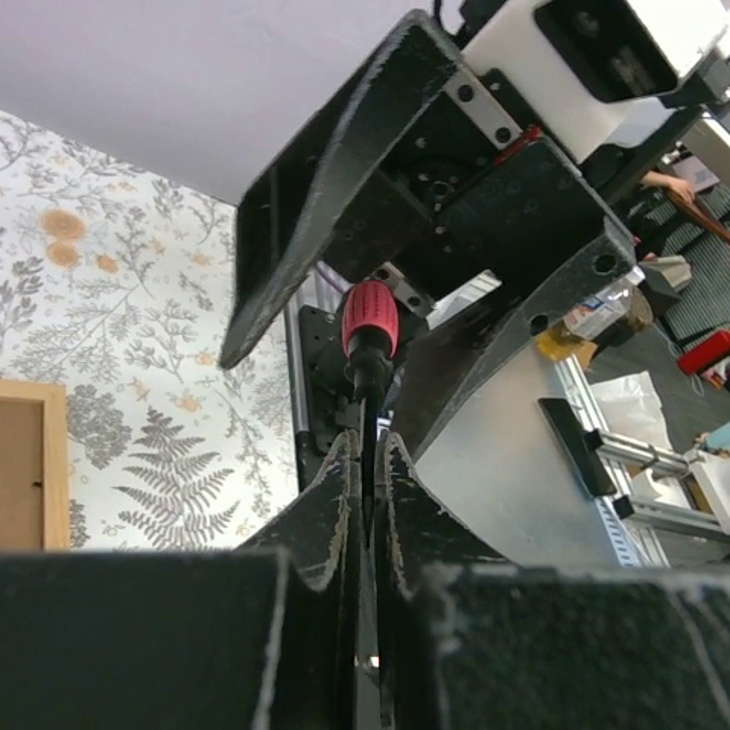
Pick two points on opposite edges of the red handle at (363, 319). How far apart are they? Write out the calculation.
True size ≈ 2.0 cm
Opposite edges: (342, 319), (397, 319)
Apparent size = 397 - 342 = 55 px
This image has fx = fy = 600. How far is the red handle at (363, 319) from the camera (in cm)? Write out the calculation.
Distance = focal length × true size / apparent size = 600 × 2.0 / 55 = 21.8 cm
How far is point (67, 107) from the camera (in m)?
0.67
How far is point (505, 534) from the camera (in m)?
0.67
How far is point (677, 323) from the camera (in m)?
4.30
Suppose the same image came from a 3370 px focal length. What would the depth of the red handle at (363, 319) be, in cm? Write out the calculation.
Distance = focal length × true size / apparent size = 3370 × 2.0 / 55 = 122.5 cm
